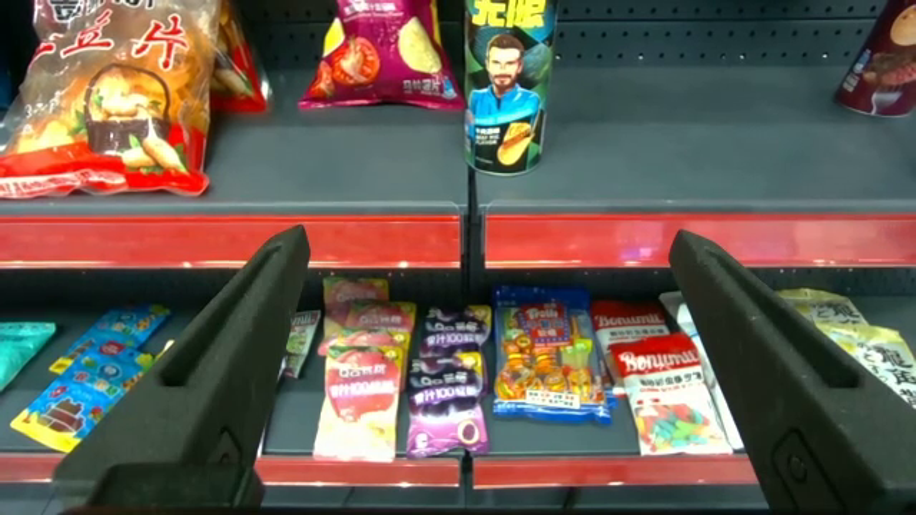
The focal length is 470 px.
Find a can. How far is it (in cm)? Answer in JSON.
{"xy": [510, 26], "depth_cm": 30.9}
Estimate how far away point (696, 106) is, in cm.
48.2
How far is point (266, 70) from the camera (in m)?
0.552
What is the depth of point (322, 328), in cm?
76.1
